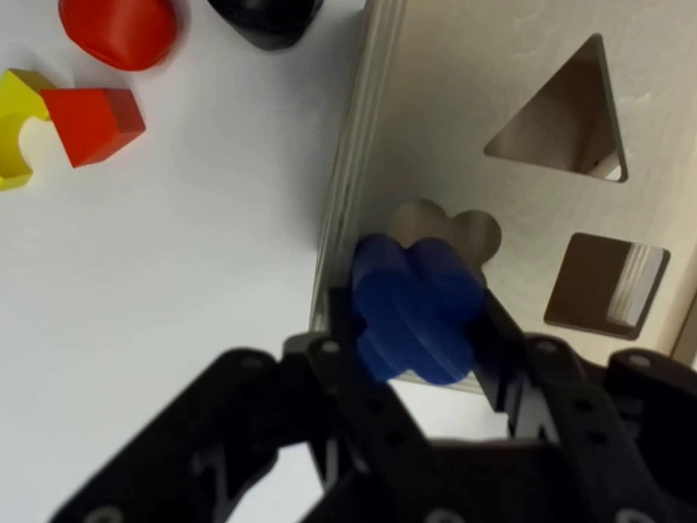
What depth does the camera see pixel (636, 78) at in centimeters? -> 17.2 cm
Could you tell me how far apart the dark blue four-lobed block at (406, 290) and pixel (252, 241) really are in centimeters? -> 17.8 cm
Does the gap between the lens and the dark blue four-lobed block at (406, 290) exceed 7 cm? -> yes
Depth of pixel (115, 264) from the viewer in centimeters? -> 31.7 cm
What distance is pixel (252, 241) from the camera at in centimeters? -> 31.5 cm
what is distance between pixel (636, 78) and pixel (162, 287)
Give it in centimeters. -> 26.3 cm
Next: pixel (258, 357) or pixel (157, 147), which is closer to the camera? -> pixel (258, 357)
